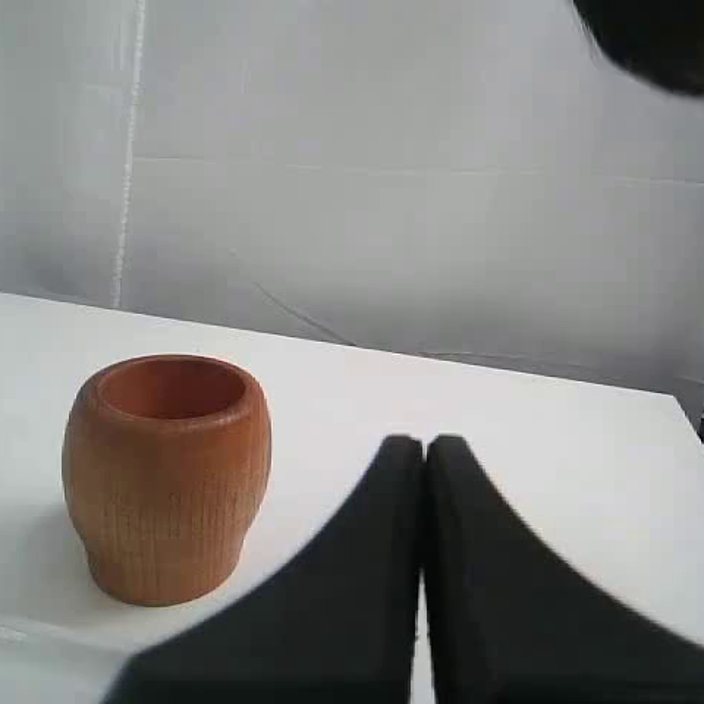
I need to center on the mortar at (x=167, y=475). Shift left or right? Left for the mortar at (x=167, y=475).
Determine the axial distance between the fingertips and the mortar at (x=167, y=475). Approx. 20.4 cm.
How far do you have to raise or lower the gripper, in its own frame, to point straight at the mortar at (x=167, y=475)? Move 11.8 cm down.
